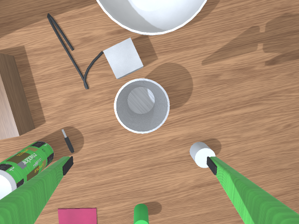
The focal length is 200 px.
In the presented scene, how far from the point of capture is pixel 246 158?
424 millimetres

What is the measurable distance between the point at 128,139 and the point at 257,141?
26.9cm

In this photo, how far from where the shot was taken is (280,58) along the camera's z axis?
0.394 m

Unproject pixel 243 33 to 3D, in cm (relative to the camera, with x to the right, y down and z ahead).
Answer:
(17.8, -15.0, 38.2)

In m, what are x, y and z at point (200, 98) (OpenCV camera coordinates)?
(0.101, -0.028, 0.398)

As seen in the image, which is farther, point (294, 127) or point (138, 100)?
point (294, 127)

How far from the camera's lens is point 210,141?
1.357ft

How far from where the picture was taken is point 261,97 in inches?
15.93

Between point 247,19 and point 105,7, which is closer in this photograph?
point 105,7

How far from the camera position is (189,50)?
1.252 ft

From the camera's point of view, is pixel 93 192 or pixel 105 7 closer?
pixel 105 7

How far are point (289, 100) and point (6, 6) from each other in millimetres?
568

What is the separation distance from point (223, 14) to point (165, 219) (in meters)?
0.438

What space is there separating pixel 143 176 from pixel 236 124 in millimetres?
222

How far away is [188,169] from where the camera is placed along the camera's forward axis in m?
0.421

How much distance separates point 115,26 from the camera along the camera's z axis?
0.367 meters

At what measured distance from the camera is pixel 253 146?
0.421 m

